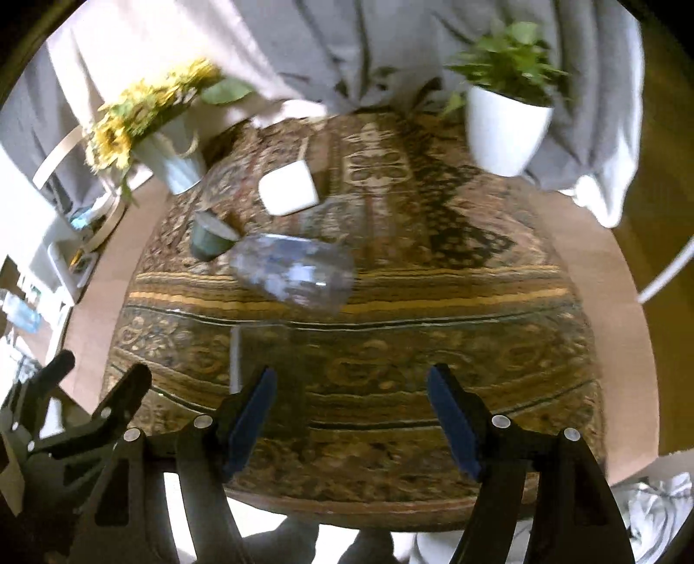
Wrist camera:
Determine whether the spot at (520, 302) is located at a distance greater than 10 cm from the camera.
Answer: yes
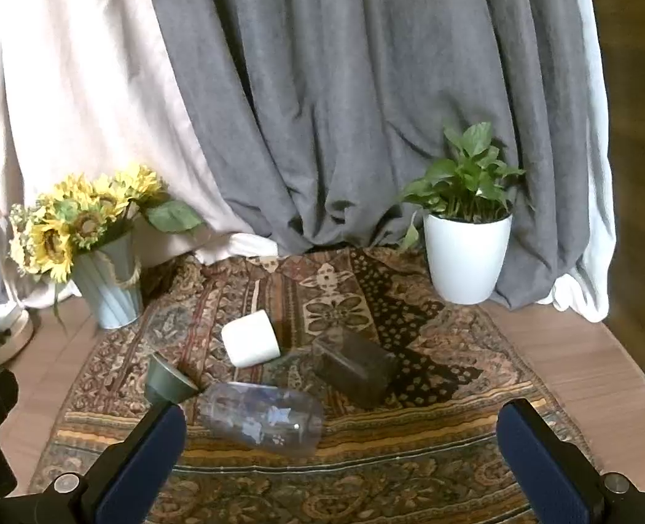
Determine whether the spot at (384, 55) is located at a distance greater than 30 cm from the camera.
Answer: yes
